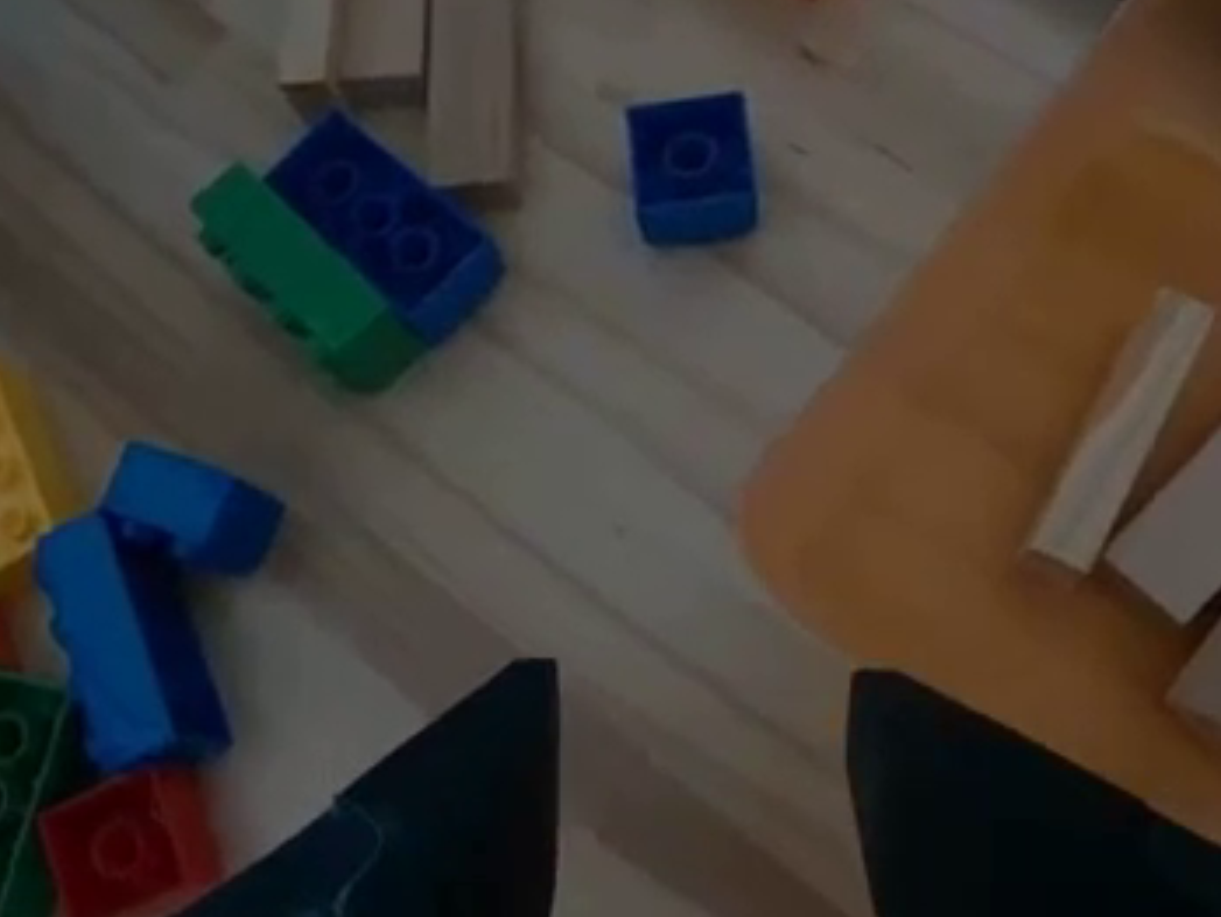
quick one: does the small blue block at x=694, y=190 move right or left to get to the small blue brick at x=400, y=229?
Left
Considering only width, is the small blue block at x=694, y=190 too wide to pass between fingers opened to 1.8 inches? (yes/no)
No
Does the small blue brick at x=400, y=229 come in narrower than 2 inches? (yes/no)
Yes
